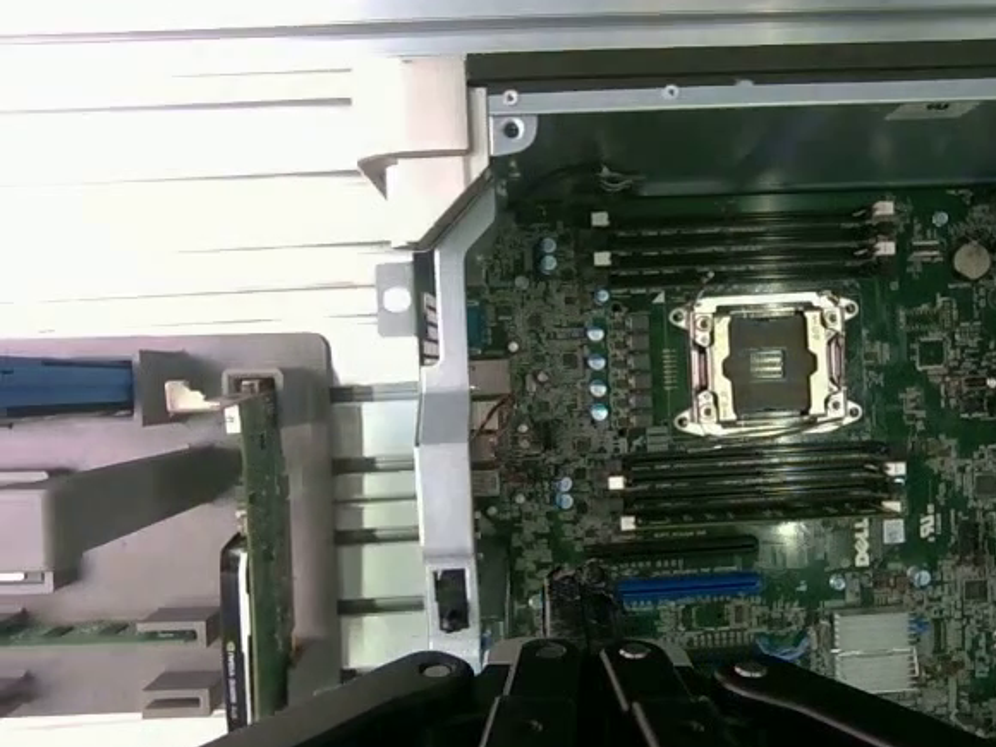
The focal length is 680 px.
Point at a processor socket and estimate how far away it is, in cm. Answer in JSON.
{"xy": [765, 349], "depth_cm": 36.0}
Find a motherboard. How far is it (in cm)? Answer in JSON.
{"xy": [746, 421], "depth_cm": 36.0}
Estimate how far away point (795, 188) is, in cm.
35.1
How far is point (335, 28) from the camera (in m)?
0.37
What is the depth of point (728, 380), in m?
0.36
